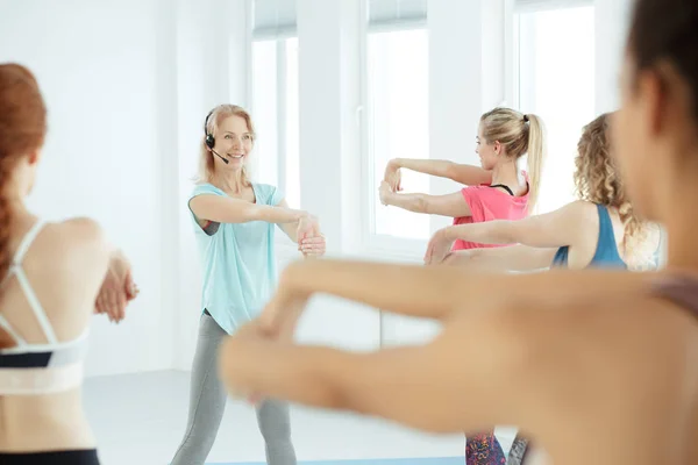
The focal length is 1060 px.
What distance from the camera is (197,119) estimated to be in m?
7.51

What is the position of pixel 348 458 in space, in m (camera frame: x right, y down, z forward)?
(0.00, 1.10, 5.16)

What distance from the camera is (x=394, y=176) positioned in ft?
13.4

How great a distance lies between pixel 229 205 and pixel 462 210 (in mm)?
827

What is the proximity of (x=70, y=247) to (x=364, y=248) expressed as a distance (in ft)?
15.9

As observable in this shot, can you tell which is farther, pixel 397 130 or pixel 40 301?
pixel 397 130

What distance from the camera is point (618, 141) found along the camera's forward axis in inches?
24.6

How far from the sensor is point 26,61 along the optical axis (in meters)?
6.92

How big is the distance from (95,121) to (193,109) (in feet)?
2.28

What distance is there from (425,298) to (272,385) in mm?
103

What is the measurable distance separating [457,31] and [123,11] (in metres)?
2.77

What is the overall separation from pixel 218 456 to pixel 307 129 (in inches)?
92.2

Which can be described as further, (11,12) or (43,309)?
(11,12)

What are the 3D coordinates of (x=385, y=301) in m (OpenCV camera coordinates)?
(0.02, 0.04, 0.61)

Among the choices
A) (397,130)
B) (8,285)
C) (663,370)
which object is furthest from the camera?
(397,130)

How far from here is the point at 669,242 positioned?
2.06 feet

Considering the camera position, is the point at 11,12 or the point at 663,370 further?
the point at 11,12

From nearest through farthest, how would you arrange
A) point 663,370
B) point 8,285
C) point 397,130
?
point 663,370 < point 8,285 < point 397,130

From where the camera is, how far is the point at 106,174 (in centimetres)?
724

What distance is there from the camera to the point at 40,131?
1820mm

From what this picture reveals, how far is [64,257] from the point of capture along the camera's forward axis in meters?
1.82

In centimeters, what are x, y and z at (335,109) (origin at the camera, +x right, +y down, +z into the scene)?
(-8, -76, 657)

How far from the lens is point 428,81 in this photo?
5.89m
